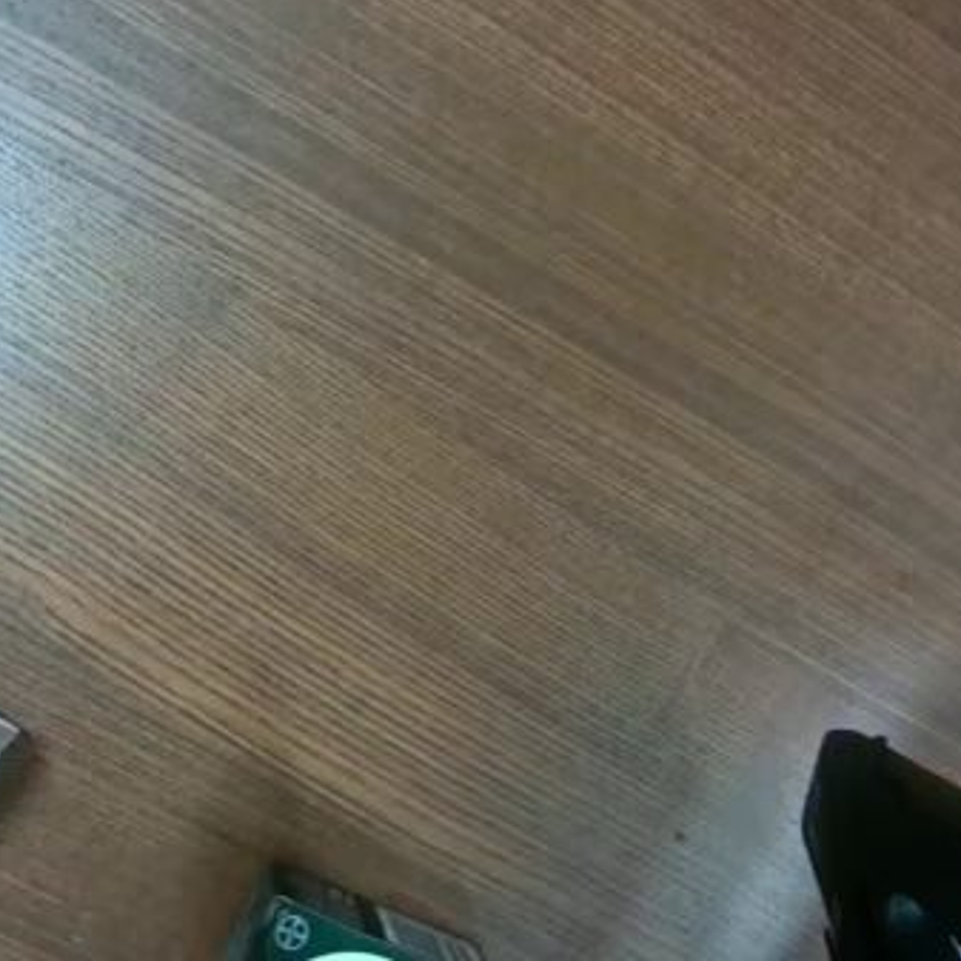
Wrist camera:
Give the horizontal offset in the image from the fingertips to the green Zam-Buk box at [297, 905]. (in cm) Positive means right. -1.6
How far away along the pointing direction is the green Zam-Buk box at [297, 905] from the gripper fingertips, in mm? 78
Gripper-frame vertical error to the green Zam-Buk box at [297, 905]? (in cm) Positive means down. 12.1
